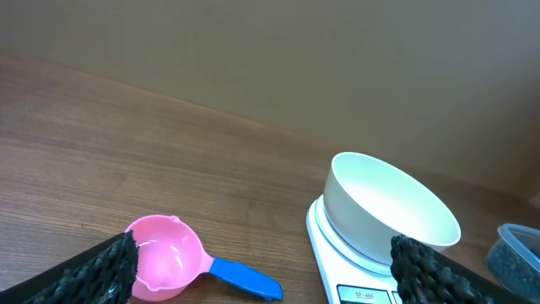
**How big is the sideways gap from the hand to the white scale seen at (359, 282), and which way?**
Roughly 9.9 centimeters to the right for the white scale seen at (359, 282).

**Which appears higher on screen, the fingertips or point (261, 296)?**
In the image, the fingertips appear higher than point (261, 296).

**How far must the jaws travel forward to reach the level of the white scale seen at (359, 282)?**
Roughly 13.8 centimeters ahead of the tips.

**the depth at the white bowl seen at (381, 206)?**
About 40.8 centimeters from the camera.

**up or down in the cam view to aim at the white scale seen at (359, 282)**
Go down.

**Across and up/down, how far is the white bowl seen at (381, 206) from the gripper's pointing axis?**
The sideways and vertical offset from the gripper's axis to the white bowl seen at (381, 206) is 16.7 centimeters to the right and 17.9 centimeters down.

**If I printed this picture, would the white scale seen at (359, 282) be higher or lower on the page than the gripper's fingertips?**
In the picture, the white scale seen at (359, 282) appears lower than the gripper's fingertips.

